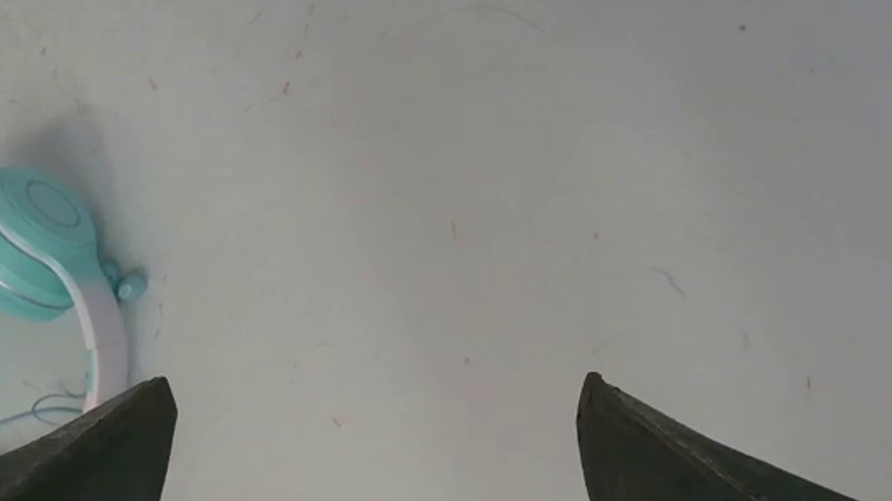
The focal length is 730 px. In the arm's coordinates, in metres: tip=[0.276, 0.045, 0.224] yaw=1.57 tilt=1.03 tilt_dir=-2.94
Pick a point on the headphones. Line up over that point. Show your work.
Headphones: at (0, 250)
Spot straight below the gripper: (516, 396)
Offset right in the image ~ -0.249 m
Offset up in the image ~ 0.074 m
Image right, in the arm's axes = (cos(yaw), sin(yaw)) = (cos(1.57), sin(1.57)) = (0.001, 1.000)
Image up, in the arm's axes = (-sin(yaw), cos(yaw)) = (-1.000, 0.001)
Move = offset right * image right + offset up * image up = -0.249 * (0.001, 1.000) + 0.074 * (-1.000, 0.001) = (-0.074, -0.249) m
Target = tip + move = (0.276, 0.045) + (-0.074, -0.249) = (0.202, -0.204) m
Length of the move = sqrt((-0.074)**2 + (-0.249)**2) = 0.260 m
Lined up to begin with (within 0.02 m)? 0.260 >= 0.02, so no
